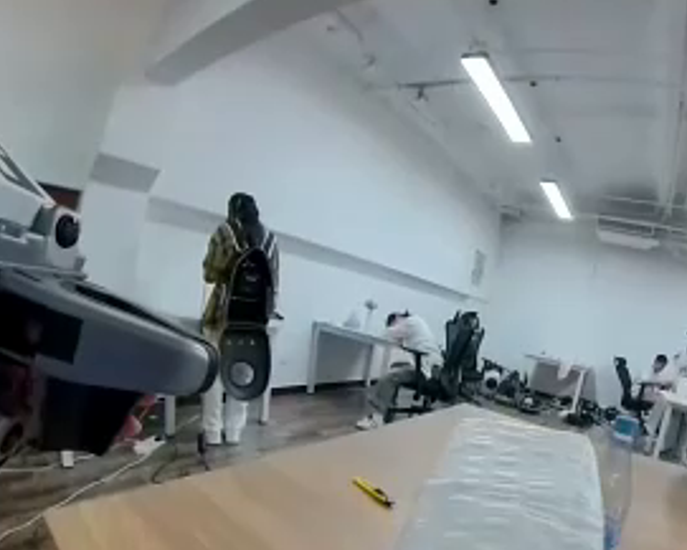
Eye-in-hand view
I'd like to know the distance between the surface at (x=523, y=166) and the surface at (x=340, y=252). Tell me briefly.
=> Estimated: 279 centimeters.
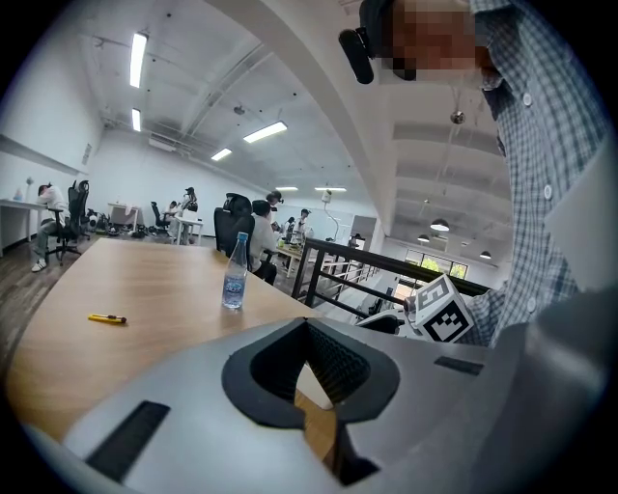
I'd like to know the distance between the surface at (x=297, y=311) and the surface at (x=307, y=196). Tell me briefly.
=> Estimated: 544 centimeters.
